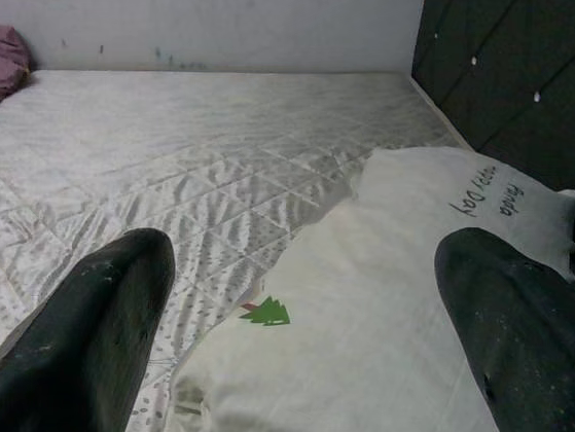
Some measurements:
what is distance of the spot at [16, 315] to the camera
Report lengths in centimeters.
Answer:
53.7 cm
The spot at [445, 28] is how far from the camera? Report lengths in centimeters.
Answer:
108.6 cm
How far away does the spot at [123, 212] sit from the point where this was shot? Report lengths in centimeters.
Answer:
72.4 cm
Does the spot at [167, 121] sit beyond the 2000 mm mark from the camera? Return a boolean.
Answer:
False
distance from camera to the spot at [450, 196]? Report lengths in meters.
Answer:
0.490 m
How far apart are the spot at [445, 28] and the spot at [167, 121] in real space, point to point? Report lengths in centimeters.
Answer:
74.6 cm
